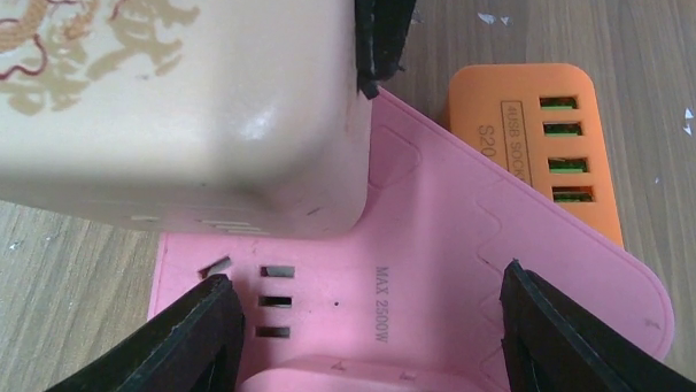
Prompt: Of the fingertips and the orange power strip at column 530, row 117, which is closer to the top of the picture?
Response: The orange power strip at column 530, row 117 is closer to the top edge than the fingertips.

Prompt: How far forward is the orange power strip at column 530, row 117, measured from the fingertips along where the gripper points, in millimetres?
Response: 61mm along the approach axis.

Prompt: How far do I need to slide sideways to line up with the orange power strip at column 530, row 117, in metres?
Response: Maybe 0.051m right.

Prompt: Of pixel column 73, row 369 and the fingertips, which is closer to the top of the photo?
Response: The fingertips are nearer the top of the photo than pixel column 73, row 369.

